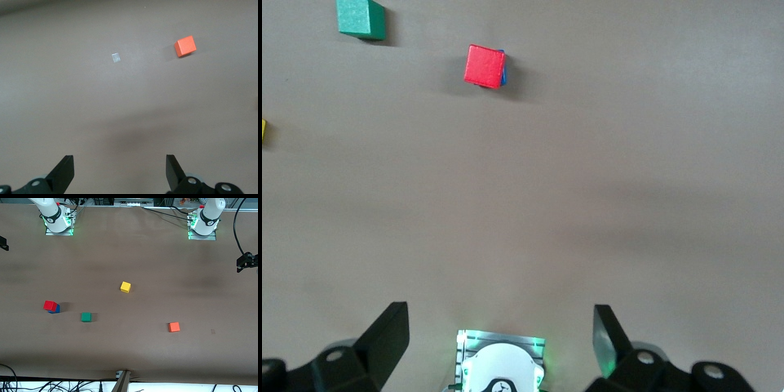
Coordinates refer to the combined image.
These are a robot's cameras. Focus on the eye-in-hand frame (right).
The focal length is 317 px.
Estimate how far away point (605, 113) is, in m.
0.546
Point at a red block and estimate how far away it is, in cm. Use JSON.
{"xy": [482, 64], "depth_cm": 43.9}
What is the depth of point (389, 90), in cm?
54.1
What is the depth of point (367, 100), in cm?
54.7
